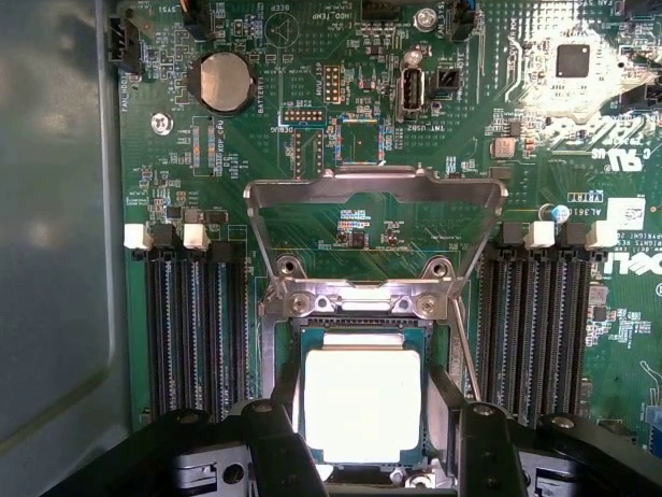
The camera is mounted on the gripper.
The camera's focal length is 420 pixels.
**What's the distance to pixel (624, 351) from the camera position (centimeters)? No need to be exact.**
16 centimeters.

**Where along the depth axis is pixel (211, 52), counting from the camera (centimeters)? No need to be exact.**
15 centimeters.

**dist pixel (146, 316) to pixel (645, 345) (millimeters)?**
186 millimeters.

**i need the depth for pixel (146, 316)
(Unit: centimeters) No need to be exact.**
16 centimeters.

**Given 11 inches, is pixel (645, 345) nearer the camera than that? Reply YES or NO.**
YES.

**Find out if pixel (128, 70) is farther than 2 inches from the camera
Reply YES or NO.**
YES.

